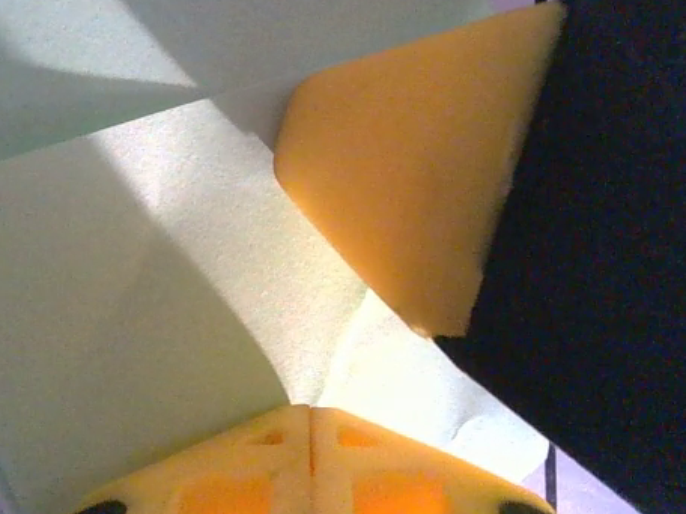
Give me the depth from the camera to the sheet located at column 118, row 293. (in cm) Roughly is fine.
8
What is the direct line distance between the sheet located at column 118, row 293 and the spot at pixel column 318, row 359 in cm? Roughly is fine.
4
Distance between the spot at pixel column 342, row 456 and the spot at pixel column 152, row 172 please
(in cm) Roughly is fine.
4
